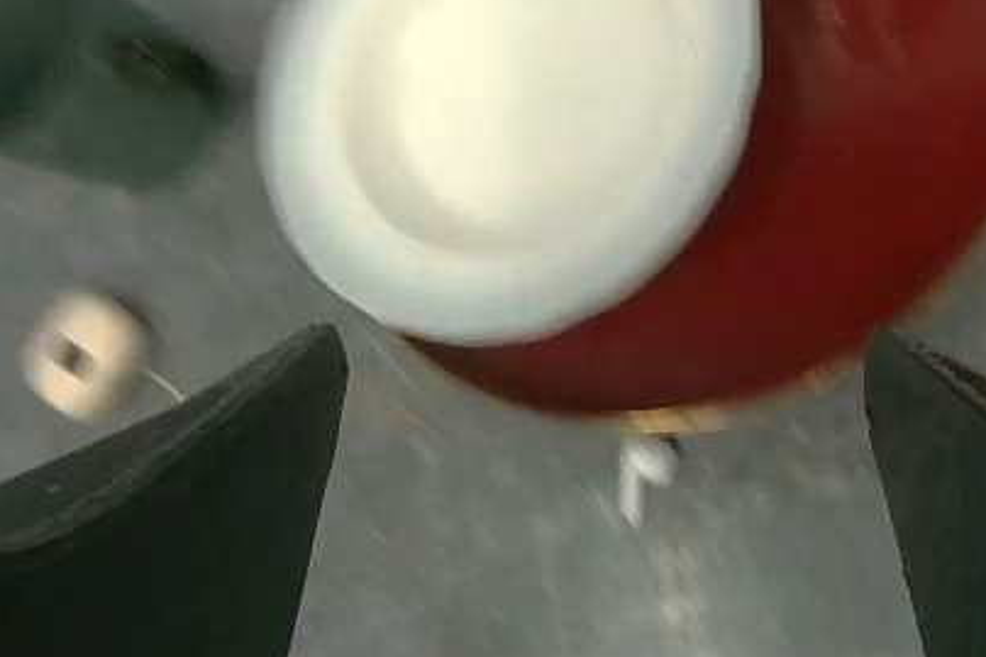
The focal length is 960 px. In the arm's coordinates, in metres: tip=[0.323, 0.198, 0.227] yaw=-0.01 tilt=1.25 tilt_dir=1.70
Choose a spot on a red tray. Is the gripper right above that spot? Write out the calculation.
Red tray: at (909, 69)
Going straight down, the gripper lands at: (838, 469)
Offset right in the picture ≈ 0.041 m
Offset up in the picture ≈ 0.138 m
Picture right, in the arm's axes = (cos(yaw), sin(yaw)) = (cos(-0.01), sin(-0.01)) = (1.000, -0.010)
Picture up, in the arm's axes = (-sin(yaw), cos(yaw)) = (0.010, 1.000)
Move = offset right × picture right + offset up × picture up = 0.041 × (1.000, -0.010) + 0.138 × (0.010, 1.000) = (0.042, 0.138) m
Target = tip + move = (0.323, 0.198) + (0.042, 0.138) = (0.365, 0.336) m
Distance to move = √(0.042² + 0.138²) = 0.144 m
Lined up (within 0.02 m)? 0.144 ≥ 0.02, so no
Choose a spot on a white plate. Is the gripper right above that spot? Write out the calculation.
White plate: at (513, 69)
Going straight down, the gripper lands at: (838, 469)
Offset right in the picture ≈ -0.113 m
Offset up in the picture ≈ 0.162 m
Picture right, in the arm's axes = (cos(yaw), sin(yaw)) = (cos(-0.01), sin(-0.01)) = (1.000, -0.010)
Picture up, in the arm's axes = (-sin(yaw), cos(yaw)) = (0.010, 1.000)
Move = offset right × picture right + offset up × picture up = -0.113 × (1.000, -0.010) + 0.162 × (0.010, 1.000) = (-0.111, 0.163) m
Target = tip + move = (0.323, 0.198) + (-0.111, 0.163) = (0.212, 0.361) m
Distance to move = √((-0.111)² + 0.163²) = 0.197 m
Lined up (within 0.02 m)? 0.197 ≥ 0.02, so no
